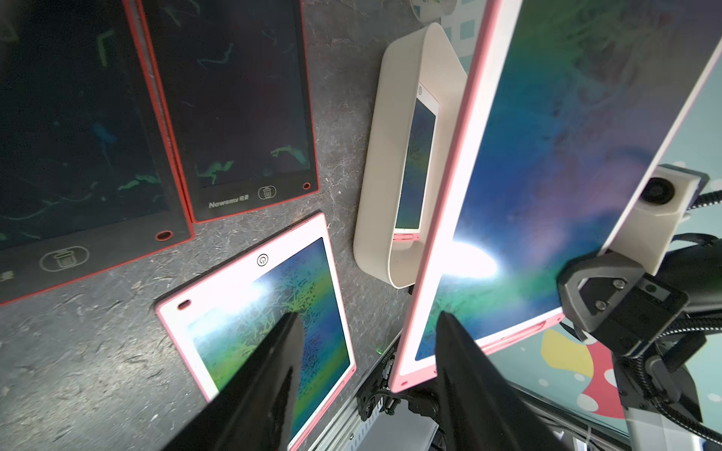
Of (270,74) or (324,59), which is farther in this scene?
(324,59)

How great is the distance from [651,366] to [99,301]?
427mm

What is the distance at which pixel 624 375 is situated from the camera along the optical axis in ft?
0.71

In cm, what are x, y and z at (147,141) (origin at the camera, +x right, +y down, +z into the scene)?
(-15.9, -5.5, 18.6)

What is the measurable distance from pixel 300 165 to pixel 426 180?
0.34m

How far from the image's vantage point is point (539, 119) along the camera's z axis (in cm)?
10.4

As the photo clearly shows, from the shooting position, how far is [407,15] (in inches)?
18.06

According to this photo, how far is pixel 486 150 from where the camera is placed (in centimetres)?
9.9

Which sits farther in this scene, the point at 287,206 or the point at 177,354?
the point at 287,206

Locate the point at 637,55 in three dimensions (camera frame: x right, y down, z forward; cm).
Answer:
(12.4, -7.0, 11.3)

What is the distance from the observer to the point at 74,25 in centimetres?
15.4

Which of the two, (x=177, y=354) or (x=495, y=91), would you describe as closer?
(x=495, y=91)

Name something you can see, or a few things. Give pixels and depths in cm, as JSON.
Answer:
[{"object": "cream storage box", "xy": [375, 156], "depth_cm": 37.0}]

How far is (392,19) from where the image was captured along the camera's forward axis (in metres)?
0.42

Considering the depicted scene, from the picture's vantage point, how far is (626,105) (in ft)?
0.41

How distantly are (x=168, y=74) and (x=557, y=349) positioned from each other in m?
0.90

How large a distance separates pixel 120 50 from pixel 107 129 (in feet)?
0.17

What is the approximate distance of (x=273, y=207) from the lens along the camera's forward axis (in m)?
0.28
